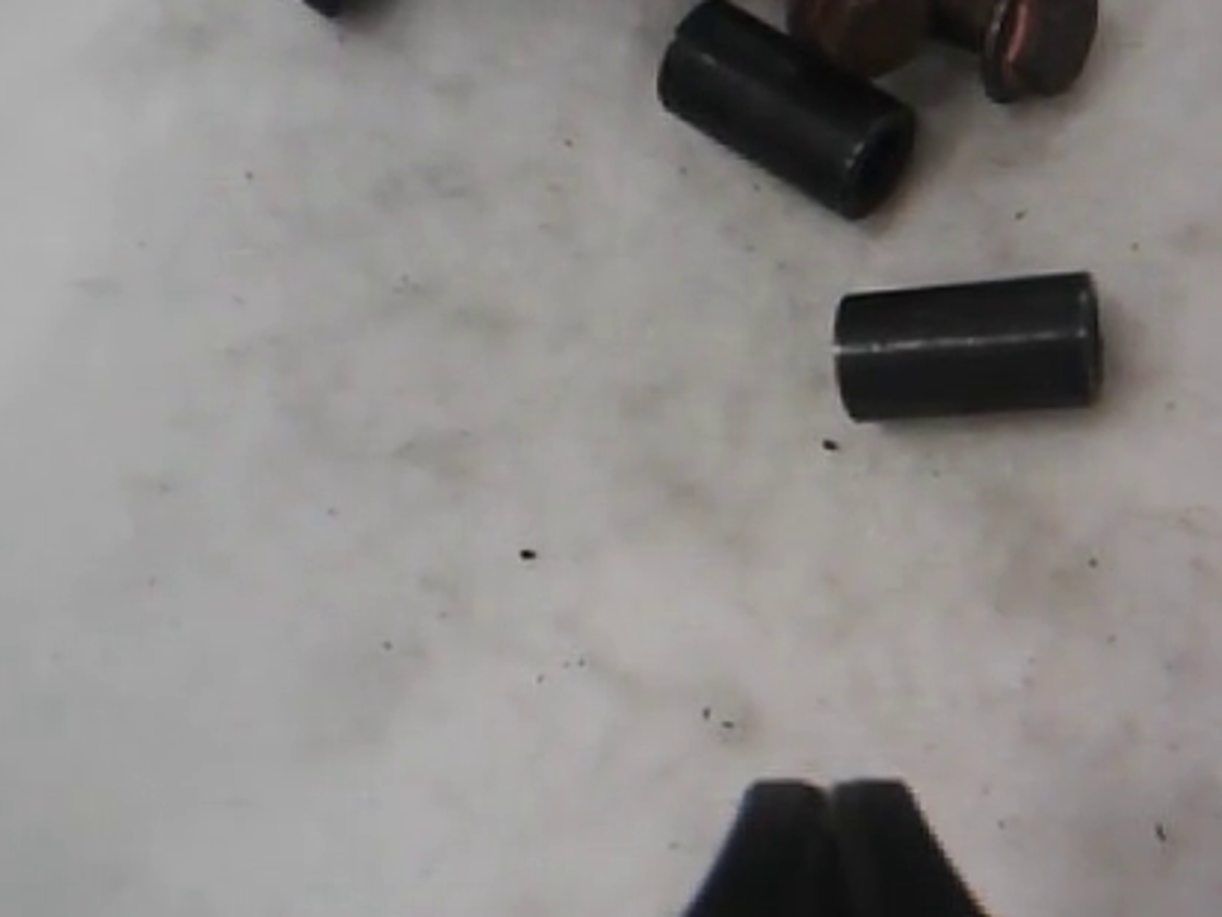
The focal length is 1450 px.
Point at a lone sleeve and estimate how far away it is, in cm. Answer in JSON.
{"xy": [969, 347], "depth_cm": 18.8}
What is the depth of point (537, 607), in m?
0.214
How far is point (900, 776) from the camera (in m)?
0.198
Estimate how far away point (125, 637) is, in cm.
23.1
